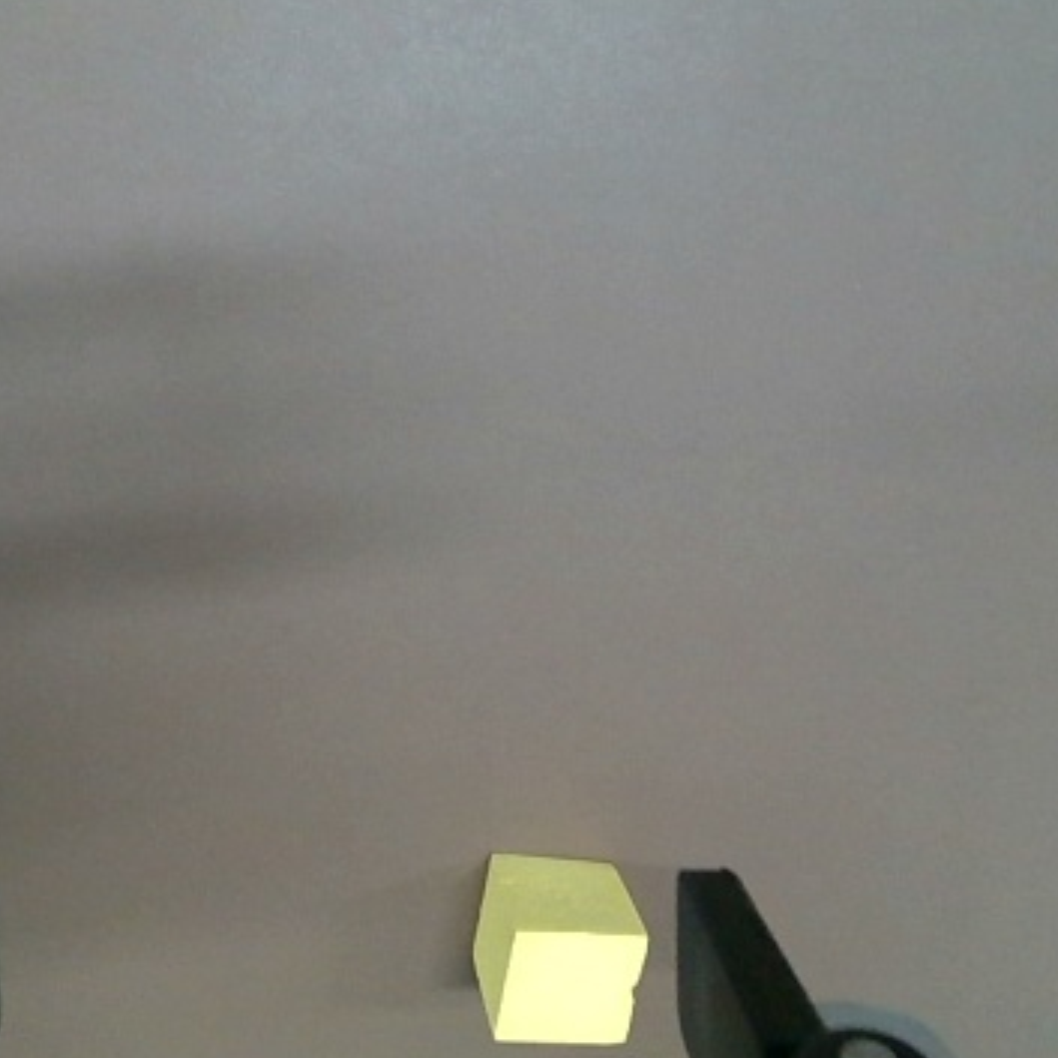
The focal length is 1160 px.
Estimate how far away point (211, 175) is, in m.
0.457
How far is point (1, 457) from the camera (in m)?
0.478
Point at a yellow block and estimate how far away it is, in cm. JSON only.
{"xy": [558, 936], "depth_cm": 50.8}
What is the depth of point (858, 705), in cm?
55.7
